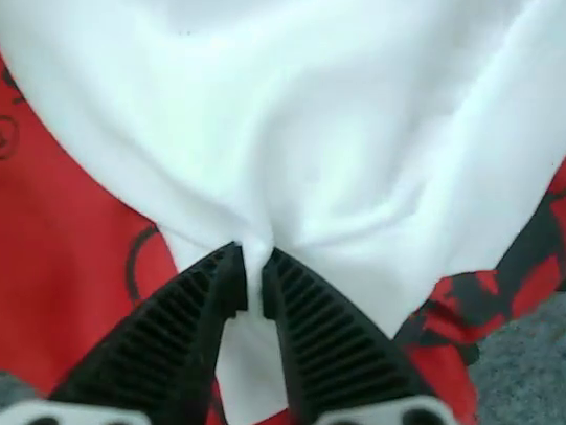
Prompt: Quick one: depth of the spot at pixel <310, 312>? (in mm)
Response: It's roughly 105 mm from the lens.

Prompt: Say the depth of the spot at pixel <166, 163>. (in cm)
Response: 13.4 cm, roughly.

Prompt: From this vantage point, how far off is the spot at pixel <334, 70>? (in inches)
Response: Looks like 5.2 in.

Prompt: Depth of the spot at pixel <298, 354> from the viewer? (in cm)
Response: That's 9.5 cm.

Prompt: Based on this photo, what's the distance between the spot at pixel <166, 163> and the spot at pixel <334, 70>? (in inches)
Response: roughly 2.1 in

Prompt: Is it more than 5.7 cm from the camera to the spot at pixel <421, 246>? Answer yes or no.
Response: Yes

